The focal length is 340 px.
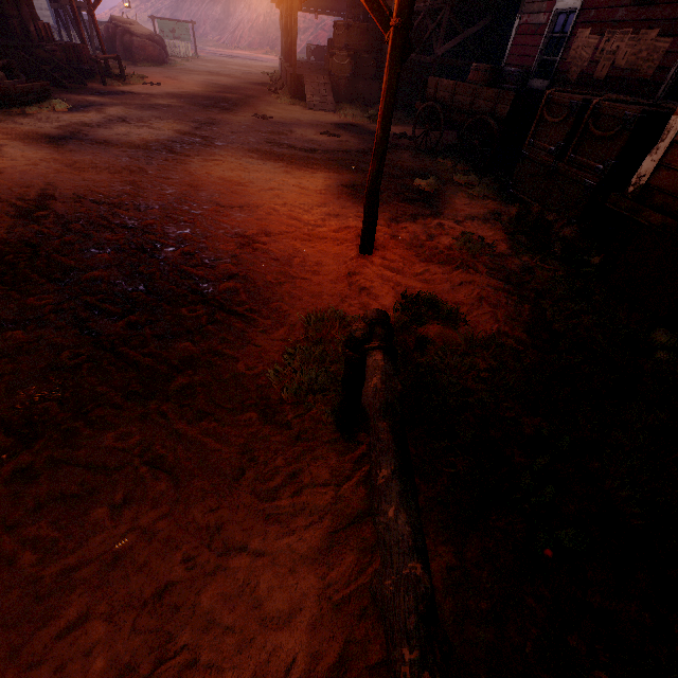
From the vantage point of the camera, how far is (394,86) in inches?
130

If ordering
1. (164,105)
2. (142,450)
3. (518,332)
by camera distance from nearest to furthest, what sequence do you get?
(142,450) → (518,332) → (164,105)

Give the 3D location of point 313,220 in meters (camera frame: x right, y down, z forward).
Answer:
(-0.40, -1.82, 5.21)

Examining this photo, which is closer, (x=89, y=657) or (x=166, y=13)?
(x=89, y=657)

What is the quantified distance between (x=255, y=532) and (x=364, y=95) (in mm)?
17507

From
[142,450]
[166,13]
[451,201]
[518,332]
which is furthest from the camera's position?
[166,13]

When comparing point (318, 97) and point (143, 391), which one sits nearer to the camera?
point (143, 391)

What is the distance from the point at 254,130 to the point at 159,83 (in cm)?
904

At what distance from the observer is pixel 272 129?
32.6 feet

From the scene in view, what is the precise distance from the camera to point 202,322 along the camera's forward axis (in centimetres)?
319

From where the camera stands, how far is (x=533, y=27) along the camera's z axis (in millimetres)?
8945

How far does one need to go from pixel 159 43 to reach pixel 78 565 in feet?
96.0

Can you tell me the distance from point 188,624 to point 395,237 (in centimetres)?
469

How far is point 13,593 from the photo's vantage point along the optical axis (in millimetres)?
1594

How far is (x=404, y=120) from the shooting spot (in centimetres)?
1305

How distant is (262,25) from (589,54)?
2279 inches

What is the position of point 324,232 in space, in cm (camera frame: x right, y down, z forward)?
(-21, -155, 494)

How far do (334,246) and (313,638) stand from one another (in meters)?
4.03

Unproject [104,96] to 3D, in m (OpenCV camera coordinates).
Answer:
(-7.85, -8.09, 11.34)

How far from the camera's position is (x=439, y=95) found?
870 cm

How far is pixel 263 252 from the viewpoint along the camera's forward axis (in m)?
4.32

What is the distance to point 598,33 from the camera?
23.7 ft

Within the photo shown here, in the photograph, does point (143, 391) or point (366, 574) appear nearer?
point (366, 574)
